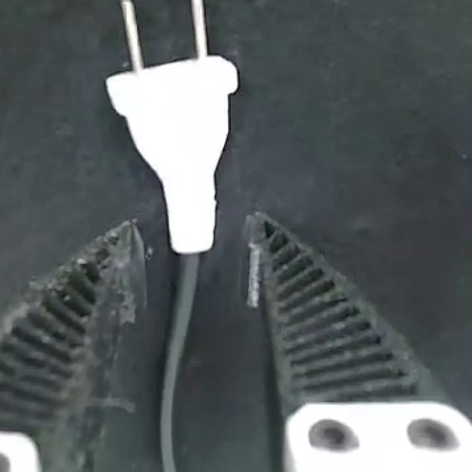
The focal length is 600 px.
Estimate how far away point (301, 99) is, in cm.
12.6
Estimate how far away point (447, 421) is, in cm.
7.8
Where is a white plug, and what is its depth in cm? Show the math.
Position in the image: (172, 103)
Edge pixels: (132, 138), (227, 98)
Size in the image = √((227 - 132)² + (138 - 98)²) = 103 px
True size ≈ 2.1 cm
Depth = focal length × true size / size in the image = 600 × 2.1 / 103 = 12.2 cm
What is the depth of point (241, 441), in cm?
14.9
